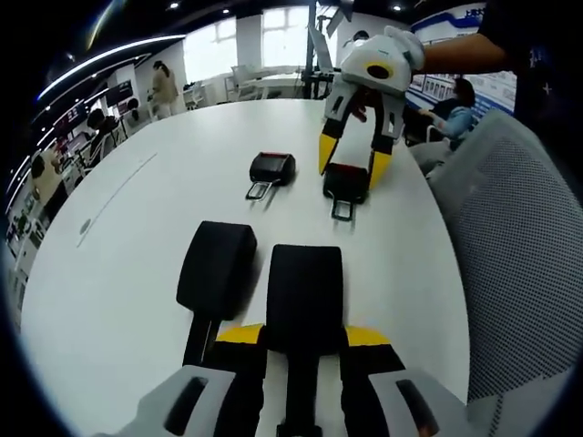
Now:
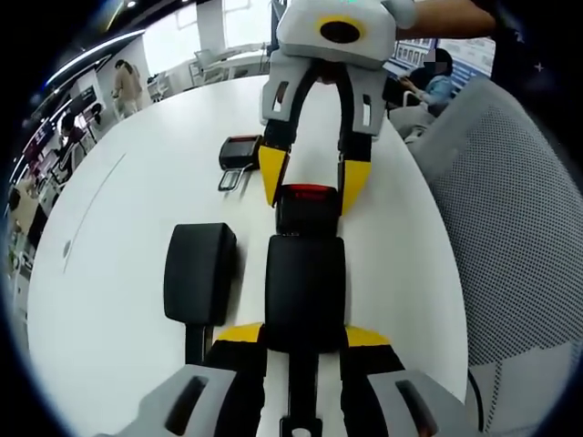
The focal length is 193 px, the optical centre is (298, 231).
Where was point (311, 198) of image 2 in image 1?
moved
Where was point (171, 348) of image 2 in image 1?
[174, 335]
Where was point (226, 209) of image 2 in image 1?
[250, 216]
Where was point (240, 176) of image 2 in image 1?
[268, 189]
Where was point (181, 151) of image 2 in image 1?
[213, 159]
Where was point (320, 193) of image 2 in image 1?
moved
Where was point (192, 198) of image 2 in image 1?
[219, 202]
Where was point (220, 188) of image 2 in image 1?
[248, 196]
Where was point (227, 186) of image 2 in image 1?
[254, 195]
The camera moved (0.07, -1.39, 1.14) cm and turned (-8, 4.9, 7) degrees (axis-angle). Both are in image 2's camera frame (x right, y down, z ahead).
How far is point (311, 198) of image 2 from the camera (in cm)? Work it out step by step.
Same point in image 1: it moved, so can't triangulate
Depth ~ 15.7 cm
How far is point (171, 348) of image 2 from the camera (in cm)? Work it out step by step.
Same point in image 1: (174, 335)
Lens distortion: too large to triangulate
Depth ~ 11.5 cm
